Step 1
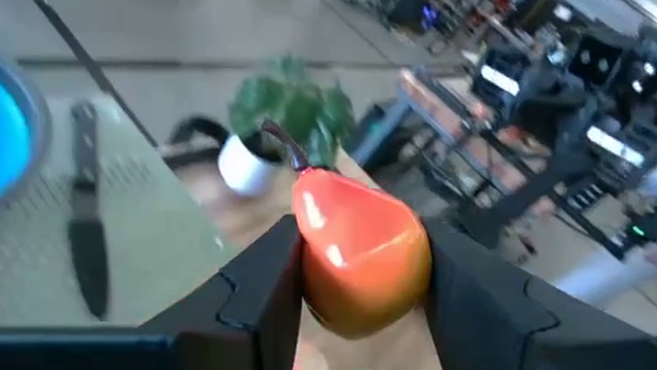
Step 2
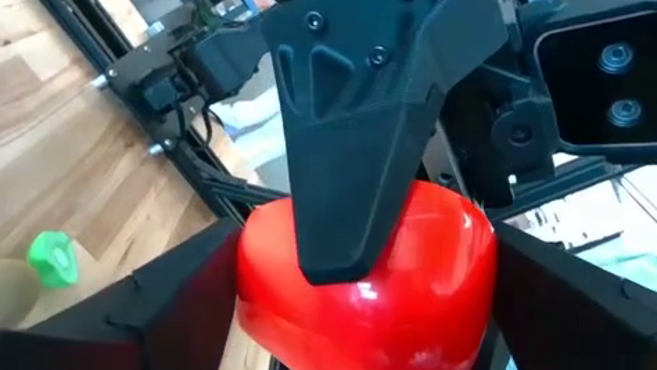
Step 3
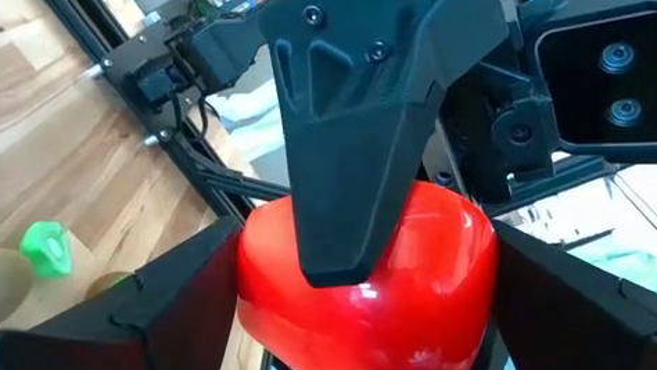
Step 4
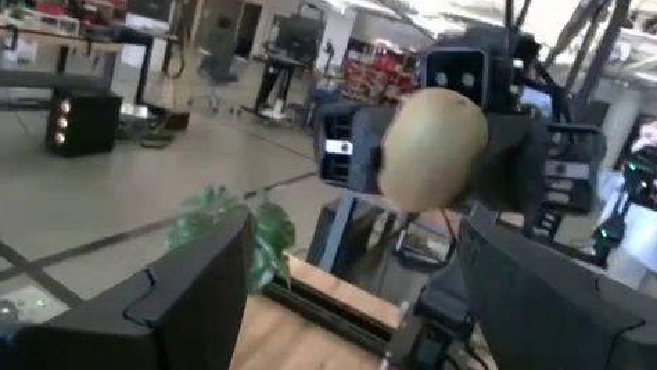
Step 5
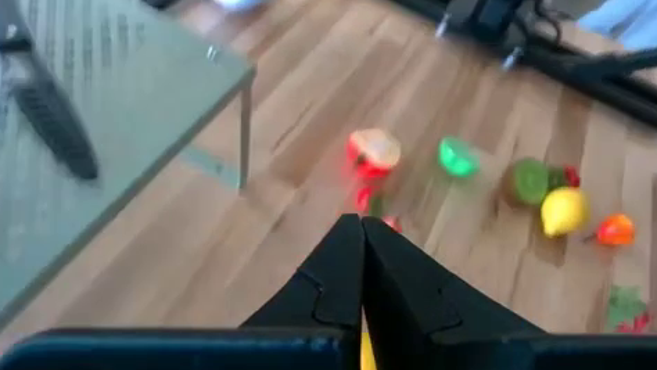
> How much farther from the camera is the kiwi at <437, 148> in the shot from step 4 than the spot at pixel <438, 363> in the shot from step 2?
0.136 m
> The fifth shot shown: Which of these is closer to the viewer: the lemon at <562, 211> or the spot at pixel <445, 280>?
the spot at pixel <445, 280>
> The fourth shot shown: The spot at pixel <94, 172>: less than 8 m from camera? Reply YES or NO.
YES
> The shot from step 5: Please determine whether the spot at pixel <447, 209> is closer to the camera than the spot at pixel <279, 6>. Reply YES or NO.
YES
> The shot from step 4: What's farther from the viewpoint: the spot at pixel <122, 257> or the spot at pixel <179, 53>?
the spot at pixel <179, 53>
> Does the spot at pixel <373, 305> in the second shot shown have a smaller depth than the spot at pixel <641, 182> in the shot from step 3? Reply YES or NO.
YES
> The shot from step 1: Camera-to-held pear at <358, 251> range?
0.085 m
